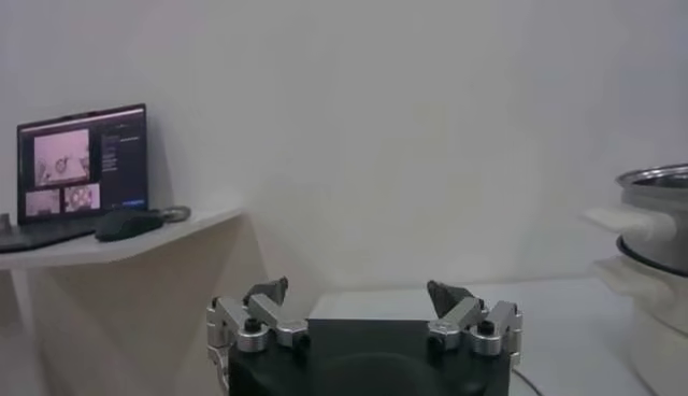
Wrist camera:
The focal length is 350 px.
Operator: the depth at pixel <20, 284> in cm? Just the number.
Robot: 100.1
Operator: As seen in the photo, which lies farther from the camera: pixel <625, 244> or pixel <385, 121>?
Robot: pixel <385, 121>
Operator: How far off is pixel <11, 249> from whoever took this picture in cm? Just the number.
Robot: 54.6
